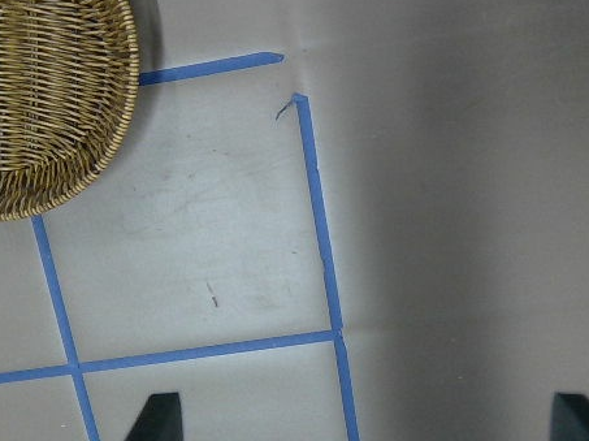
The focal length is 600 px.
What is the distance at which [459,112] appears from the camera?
46.6 centimetres

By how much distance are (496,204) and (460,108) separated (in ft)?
0.272

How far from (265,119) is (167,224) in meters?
0.119

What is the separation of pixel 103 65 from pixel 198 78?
0.234 ft

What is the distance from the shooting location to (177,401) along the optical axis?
0.484 feet

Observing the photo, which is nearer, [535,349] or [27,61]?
[27,61]

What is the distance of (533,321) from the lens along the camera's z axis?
500 millimetres

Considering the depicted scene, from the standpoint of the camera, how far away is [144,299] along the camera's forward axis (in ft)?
1.686

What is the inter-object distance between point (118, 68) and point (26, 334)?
248 mm

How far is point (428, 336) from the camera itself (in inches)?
20.00

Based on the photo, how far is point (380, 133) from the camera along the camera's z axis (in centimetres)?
47.3

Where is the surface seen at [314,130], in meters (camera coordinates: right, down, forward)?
(0.015, -0.071, 0.475)

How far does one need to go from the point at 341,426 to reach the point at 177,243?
0.214m

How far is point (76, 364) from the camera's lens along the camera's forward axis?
0.531m

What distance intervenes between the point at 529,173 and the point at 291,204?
191 millimetres

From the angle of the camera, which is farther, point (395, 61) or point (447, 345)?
point (447, 345)

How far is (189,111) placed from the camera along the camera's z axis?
1.563ft

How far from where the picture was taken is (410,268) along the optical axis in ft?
1.627

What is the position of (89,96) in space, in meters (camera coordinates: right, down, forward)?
(-0.159, -0.096, 0.467)

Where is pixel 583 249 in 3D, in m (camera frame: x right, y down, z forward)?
(0.235, 0.023, 0.485)

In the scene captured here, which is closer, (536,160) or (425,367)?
(536,160)
